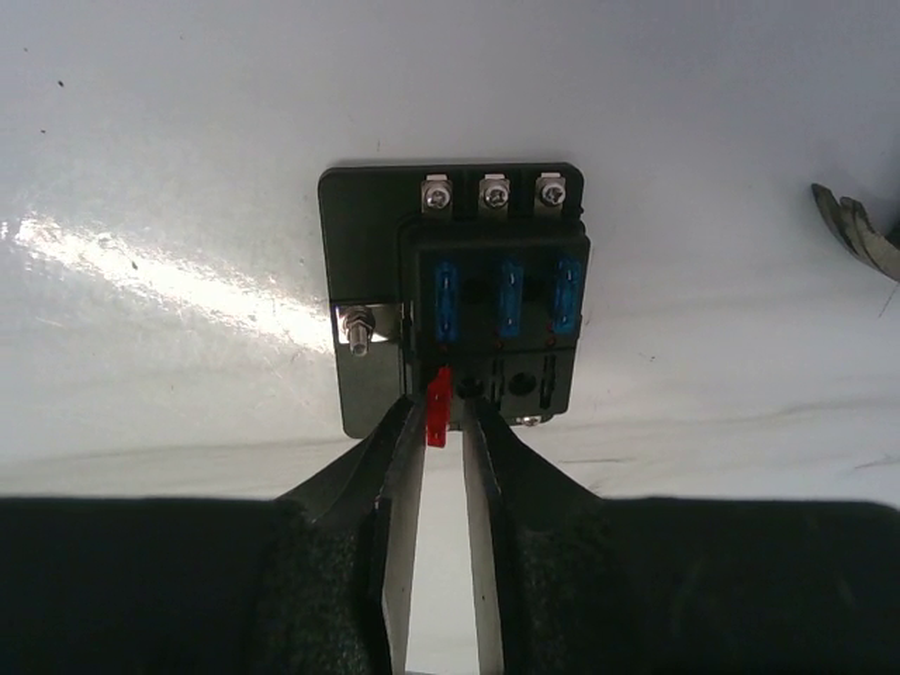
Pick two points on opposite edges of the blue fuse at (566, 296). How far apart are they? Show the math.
Actual size ≈ 1.9 cm
Endpoints: (563, 334), (570, 260)
Size in pixels = sqrt((570 - 563)^2 + (334 - 260)^2) = 74 px
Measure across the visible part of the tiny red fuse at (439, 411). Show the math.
Actual size ≈ 2.1 cm
Endpoints: (439, 369), (439, 446)
Size in pixels = 446 - 369 = 77 px
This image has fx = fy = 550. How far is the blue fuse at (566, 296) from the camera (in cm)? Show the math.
Depth = focal length * actual size / size in pixels = 550 * 1.9 / 74 = 14.1 cm
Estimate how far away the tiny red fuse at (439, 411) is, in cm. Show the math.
Depth = focal length * actual size / size in pixels = 550 * 2.1 / 77 = 15.0 cm
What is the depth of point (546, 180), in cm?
14.5
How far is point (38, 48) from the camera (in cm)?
12.0
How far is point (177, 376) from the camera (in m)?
0.17
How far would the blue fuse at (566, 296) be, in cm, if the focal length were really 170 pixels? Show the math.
Depth = focal length * actual size / size in pixels = 170 * 1.9 / 74 = 4.4 cm
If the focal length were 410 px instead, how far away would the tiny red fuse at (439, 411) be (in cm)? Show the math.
Depth = focal length * actual size / size in pixels = 410 * 2.1 / 77 = 11.2 cm
